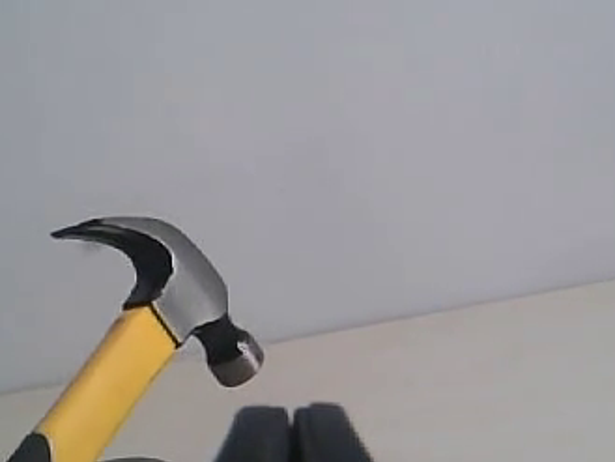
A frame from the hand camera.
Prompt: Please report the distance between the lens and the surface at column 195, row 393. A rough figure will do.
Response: ~0.73 m

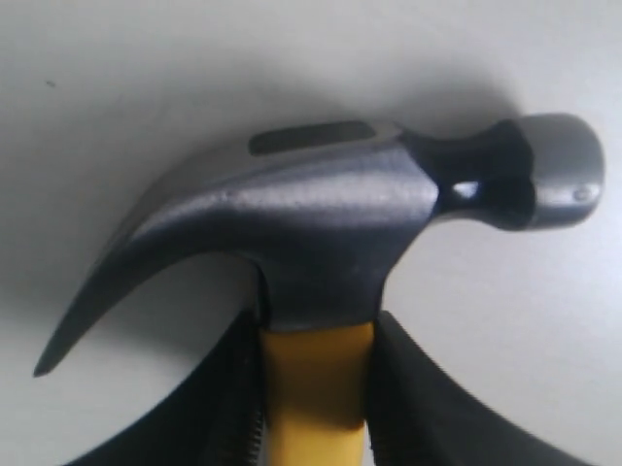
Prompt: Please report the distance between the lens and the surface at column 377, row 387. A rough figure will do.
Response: ~0.10 m

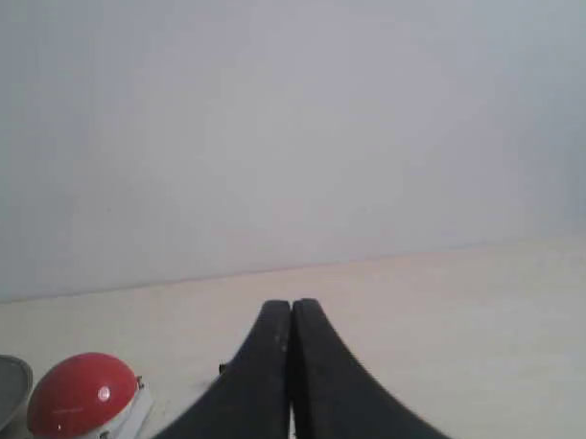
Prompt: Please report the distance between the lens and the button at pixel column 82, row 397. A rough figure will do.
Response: ~0.40 m

